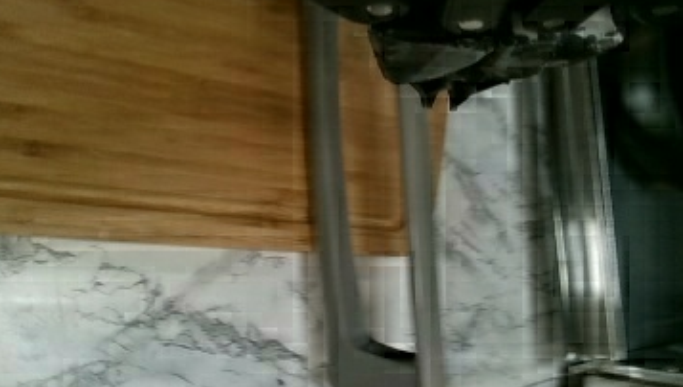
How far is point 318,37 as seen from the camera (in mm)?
325

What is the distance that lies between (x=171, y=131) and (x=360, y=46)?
0.403 feet

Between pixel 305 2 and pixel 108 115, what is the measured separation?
0.412 ft

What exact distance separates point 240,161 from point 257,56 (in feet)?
0.19

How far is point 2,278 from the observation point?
0.26 m

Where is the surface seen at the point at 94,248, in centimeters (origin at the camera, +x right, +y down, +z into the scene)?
(-11.6, 2.6, 27.9)

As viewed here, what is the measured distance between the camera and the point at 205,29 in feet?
0.98

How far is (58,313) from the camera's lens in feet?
0.88

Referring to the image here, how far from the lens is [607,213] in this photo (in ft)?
1.27

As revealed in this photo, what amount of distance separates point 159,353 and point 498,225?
0.770 feet

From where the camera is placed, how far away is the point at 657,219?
0.43 metres

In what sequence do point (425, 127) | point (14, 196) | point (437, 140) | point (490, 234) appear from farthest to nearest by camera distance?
point (490, 234)
point (437, 140)
point (425, 127)
point (14, 196)

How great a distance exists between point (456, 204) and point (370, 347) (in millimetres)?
134

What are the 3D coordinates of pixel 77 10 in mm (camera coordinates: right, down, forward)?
(-120, -83, 271)

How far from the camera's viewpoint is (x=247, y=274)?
1.029 feet

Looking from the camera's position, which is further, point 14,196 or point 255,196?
point 255,196

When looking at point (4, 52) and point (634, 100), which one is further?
point (634, 100)

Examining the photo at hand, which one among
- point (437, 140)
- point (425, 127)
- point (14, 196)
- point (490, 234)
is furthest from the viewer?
point (490, 234)

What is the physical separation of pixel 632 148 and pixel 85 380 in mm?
361

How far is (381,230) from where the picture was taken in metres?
0.34

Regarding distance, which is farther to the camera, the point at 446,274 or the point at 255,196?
the point at 446,274

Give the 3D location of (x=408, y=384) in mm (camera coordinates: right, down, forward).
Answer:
(31, 87, 270)

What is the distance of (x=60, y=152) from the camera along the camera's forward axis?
26.0 centimetres
